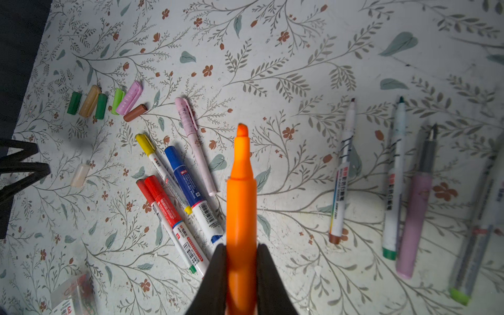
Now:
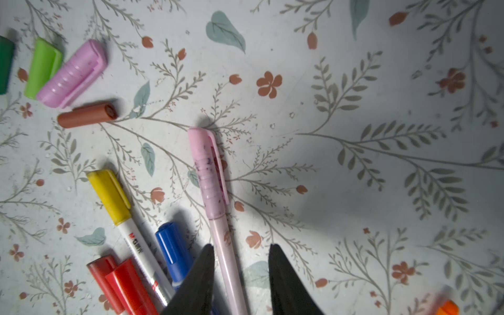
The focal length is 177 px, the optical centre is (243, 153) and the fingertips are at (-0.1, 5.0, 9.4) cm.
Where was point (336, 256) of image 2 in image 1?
[253, 137]
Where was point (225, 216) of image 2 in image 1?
[195, 133]
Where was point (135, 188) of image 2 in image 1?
[156, 140]
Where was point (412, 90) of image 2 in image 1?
[268, 47]
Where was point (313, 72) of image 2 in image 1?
[225, 57]
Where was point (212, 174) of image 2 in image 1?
[186, 115]
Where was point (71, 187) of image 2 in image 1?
[129, 151]
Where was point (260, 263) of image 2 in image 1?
[217, 156]
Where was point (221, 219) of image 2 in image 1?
[192, 134]
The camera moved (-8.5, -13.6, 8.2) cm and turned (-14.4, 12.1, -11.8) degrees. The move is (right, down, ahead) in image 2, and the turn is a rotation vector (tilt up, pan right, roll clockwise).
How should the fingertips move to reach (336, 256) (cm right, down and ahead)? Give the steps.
Same point in image 1: (253, 137)
Lens distortion: small
Without the rotation = (253, 137) rotated by (14.4, -12.1, 11.8) degrees = (223, 89)
Disparity in y = 89 - 256 = -167 px
Pixels from centre = 89 - 153 = -64 px
Depth = (focal length * move down - pixels from centre * move ahead) / disparity = (177 * (-13.6) - (-64) * 8.2) / (-167) = (-2407.2 - (-524.8)) / (-167) = -1882.4 / (-167) = 11.3 cm
Right of the camera: about 6.0 cm
Down from the camera: about 6.2 cm
Offset = (right, down, depth) - fingertips = (6.0, 6.2, 11.3) - (-0.1, 5.0, 9.4) = (6.1, 1.2, 1.9) cm
Between the fingers? no
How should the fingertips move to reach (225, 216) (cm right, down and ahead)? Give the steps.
Same point in image 1: (195, 133)
Lens distortion: small
Without the rotation = (195, 133) rotated by (14.4, -12.1, 11.8) degrees = (158, 66)
Disparity in y = 66 - 216 = -150 px
Pixels from centre = 66 - 153 = -87 px
Depth = (focal length * move down - pixels from centre * move ahead) / disparity = (177 * (-13.6) - (-87) * 8.2) / (-150) = (-2407.2 - (-713.4)) / (-150) = -1693.8 / (-150) = 11.3 cm
Right of the camera: about -1.1 cm
Down from the camera: about 3.7 cm
Offset = (right, down, depth) - fingertips = (-1.1, 3.7, 11.3) - (-0.1, 5.0, 9.4) = (-1.0, -1.3, 1.9) cm
Between the fingers? no
